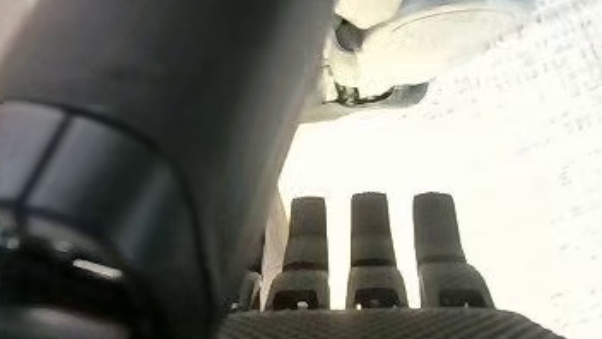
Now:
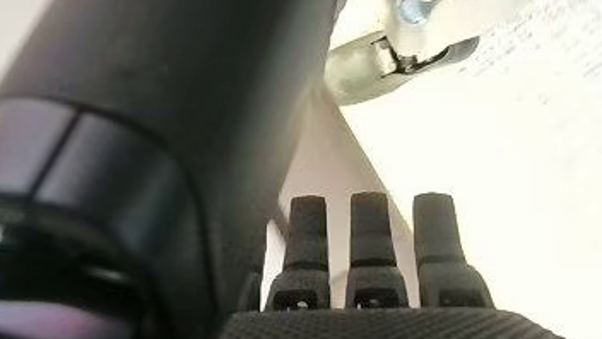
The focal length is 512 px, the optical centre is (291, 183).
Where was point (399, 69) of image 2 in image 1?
[340, 99]
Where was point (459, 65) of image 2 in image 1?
[400, 113]
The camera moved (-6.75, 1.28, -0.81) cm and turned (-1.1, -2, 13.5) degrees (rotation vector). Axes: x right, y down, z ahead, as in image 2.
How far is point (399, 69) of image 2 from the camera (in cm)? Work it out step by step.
Same point in image 1: (340, 99)
Lens distortion: small
Without the rotation = (340, 99) rotated by (1.1, 2, -13.5) degrees = (336, 77)
Disparity in x = 336 − 399 = -63 px
Pixels from centre = 336 − 291 = 45 px
Depth = (focal length × move right − pixels from centre × move ahead) ÷ disparity = (512 × (-6.75) − 45 × (-0.81)) ÷ (-63) = (-3456 − (-36.45)) ÷ (-63) = -3419.55 ÷ (-63) = 54.3 cm
